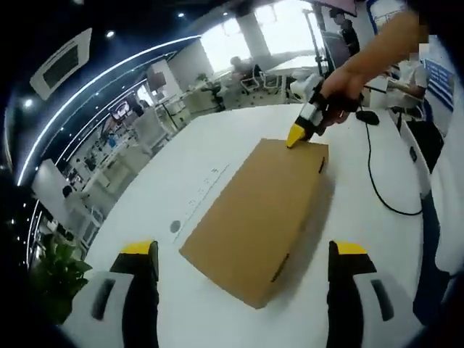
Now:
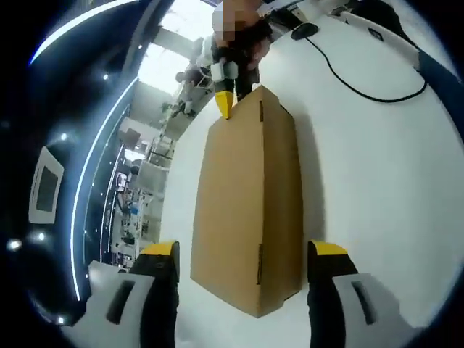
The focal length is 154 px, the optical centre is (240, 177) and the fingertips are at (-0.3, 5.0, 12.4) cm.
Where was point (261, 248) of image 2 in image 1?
[287, 257]
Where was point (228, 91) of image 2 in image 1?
[304, 129]
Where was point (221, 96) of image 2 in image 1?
[298, 129]
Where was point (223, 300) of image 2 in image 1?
[218, 285]
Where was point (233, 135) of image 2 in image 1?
[287, 164]
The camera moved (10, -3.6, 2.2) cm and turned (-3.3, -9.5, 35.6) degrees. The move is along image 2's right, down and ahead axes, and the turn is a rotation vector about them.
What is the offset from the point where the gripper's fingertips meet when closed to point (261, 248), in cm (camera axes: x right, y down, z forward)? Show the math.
In image 1: (287, 257)
Lens distortion: too large to triangulate
Estimated depth ≈ 12.7 cm
Right of the camera ≈ 1.9 cm
Down from the camera ≈ 6.4 cm
From the fingertips = (right, down, depth) - fingertips = (1.9, 6.4, 12.7) - (-0.3, 5.0, 12.4) = (2.2, 1.4, 0.3) cm
Between the fingers? maybe
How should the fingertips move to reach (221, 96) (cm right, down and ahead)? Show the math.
In image 1: (298, 129)
Lens distortion: small
With the camera's turn undone = (298, 129) rotated by (3.3, 9.5, -35.6) degrees = (283, 81)
Shift in x = 283 - 221 = 62 px
Pixels from centre = 283 - 240 = 43 px
Depth = (focal length * move right - pixels from centre * move ahead) / shift = (154 * 10 - 43 * 2.2) / 62 = (1540 - 94.6) / 62 = 1445.4 / 62 = 23.3 cm
Right of the camera ≈ -3.2 cm
Down from the camera ≈ -13.8 cm
From the fingertips = (right, down, depth) - fingertips = (-3.2, -13.8, 23.3) - (-0.3, 5.0, 12.4) = (-2.9, -18.8, 10.9) cm
Between the fingers? no
